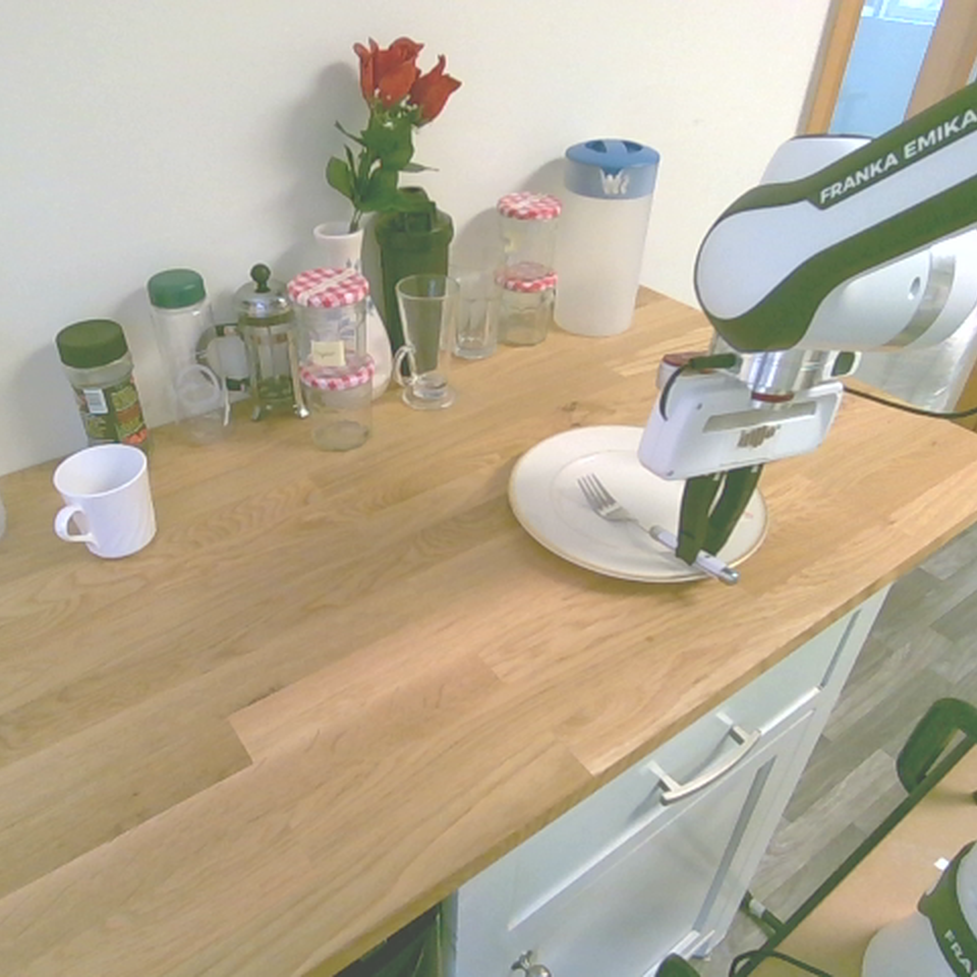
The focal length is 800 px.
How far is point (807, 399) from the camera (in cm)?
66.0
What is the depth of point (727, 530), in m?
0.70
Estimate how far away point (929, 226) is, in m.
0.39
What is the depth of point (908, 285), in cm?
47.2
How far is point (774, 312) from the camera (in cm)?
46.3
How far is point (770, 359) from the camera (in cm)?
59.3
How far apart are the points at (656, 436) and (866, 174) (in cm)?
24.2
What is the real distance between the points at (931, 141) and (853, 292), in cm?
9.4
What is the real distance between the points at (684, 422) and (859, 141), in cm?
21.5
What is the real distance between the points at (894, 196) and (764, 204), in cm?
8.0
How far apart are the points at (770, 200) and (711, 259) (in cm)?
4.6
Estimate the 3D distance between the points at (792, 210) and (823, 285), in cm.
4.7
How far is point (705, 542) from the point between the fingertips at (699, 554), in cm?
2.8
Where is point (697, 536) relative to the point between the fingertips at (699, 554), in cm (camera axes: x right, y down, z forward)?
-1.1, -1.8, -2.6
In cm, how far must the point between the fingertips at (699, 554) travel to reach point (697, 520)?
4.7
